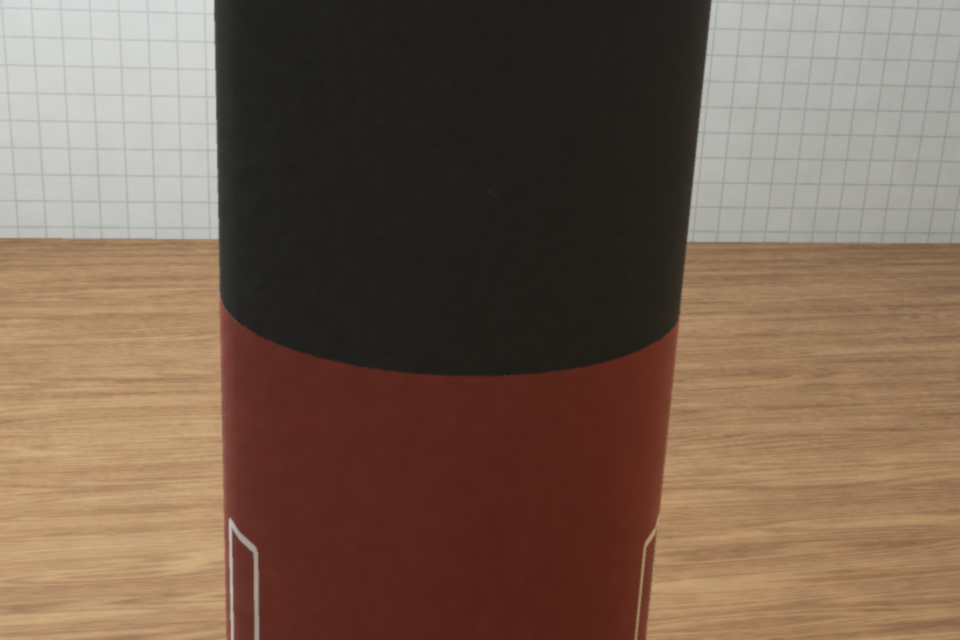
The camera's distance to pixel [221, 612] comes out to 154.2 centimetres.
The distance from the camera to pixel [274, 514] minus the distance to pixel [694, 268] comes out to -264.8 centimetres.
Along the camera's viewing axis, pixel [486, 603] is 23.4 centimetres out.
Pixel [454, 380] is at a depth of 21.9 centimetres.
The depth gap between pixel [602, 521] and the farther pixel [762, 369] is 210.5 centimetres.
